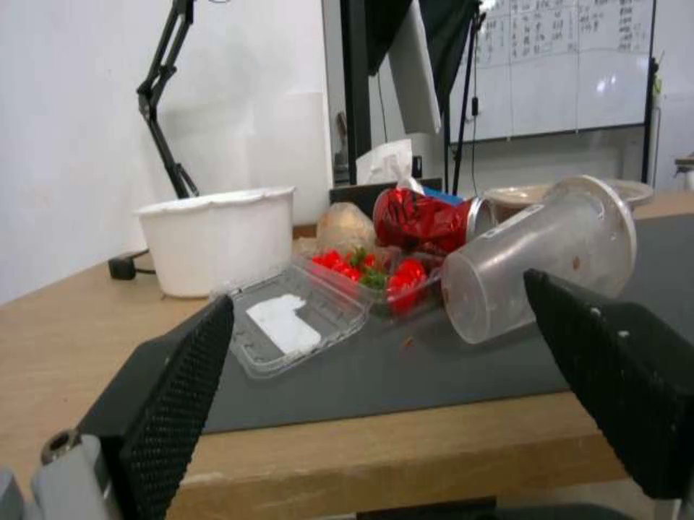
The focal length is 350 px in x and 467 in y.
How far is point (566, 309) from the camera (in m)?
0.098
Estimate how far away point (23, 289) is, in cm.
79.7
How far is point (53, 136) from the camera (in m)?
0.749
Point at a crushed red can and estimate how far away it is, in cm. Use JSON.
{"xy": [410, 221], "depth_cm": 39.0}
